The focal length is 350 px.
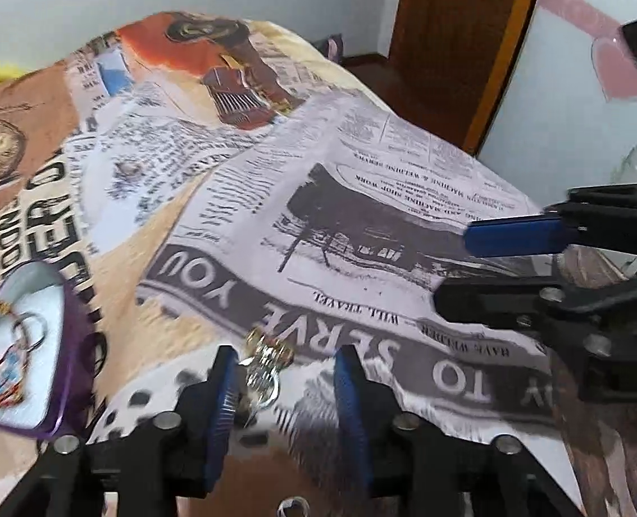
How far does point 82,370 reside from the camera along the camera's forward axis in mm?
139

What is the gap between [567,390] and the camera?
12.0 cm

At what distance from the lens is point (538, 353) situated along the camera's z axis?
133mm

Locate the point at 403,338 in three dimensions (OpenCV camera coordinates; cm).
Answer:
(3.7, 3.5, 14.5)

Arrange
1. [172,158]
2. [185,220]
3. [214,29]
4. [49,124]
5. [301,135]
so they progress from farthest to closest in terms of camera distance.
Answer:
1. [214,29]
2. [49,124]
3. [301,135]
4. [172,158]
5. [185,220]

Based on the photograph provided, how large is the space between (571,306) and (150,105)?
15.05 inches

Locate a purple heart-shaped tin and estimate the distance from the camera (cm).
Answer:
[54, 356], 12.5 cm

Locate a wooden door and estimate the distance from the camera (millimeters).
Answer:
(462, 20), 1372 millimeters

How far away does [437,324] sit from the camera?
15.4cm

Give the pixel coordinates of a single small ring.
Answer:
(293, 511)

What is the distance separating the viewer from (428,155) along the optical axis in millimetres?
287

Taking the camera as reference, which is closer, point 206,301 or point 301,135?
point 206,301

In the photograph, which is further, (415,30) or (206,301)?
(415,30)

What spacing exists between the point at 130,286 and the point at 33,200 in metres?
0.139

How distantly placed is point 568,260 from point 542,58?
1.003m

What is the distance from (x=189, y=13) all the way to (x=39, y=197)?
1.821 feet

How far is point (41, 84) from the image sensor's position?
412 mm

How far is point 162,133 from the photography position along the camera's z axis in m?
0.255

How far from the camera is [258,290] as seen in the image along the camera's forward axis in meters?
0.162

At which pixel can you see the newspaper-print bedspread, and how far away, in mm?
(344, 200), 227 mm

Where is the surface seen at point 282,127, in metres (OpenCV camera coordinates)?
(-0.030, -0.115, 0.286)
